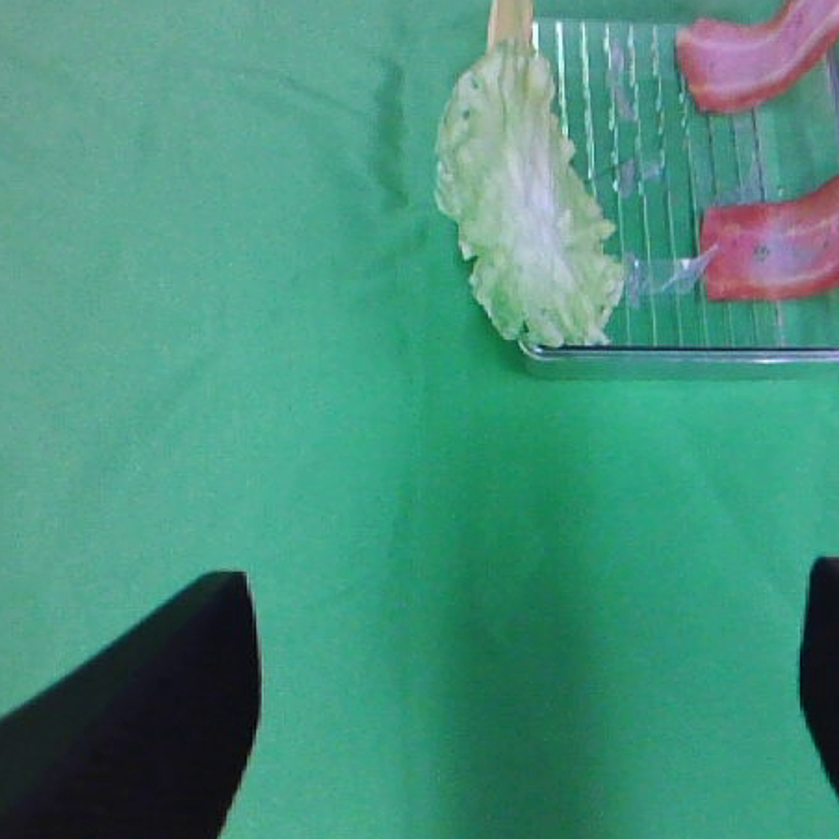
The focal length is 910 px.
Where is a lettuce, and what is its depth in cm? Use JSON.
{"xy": [535, 229], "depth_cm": 33.3}
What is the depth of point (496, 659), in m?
0.338
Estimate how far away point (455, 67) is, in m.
0.407
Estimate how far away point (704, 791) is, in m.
0.334
